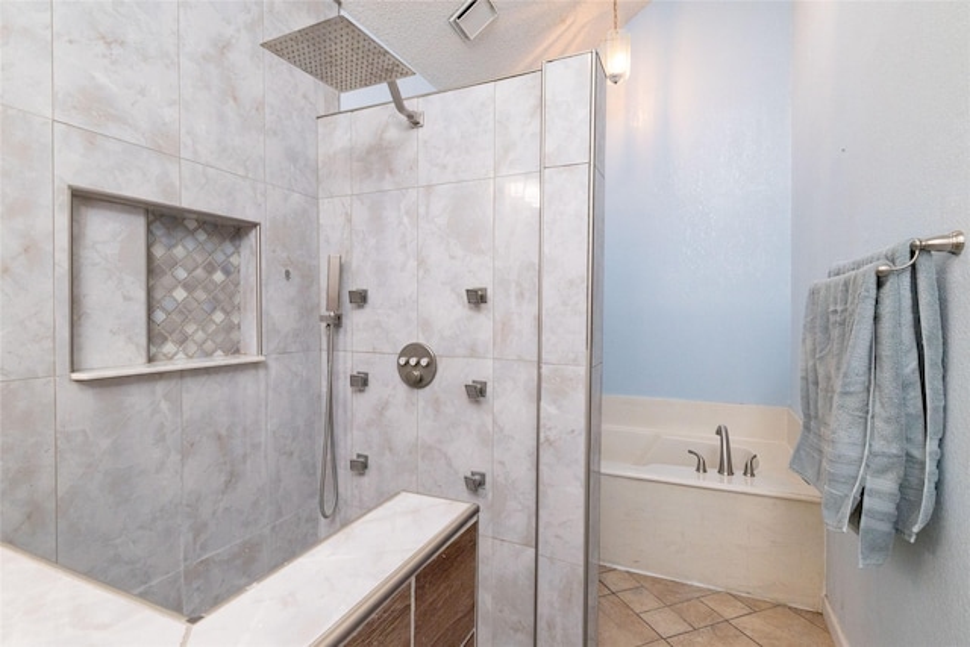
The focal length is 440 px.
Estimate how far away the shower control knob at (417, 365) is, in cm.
166.9
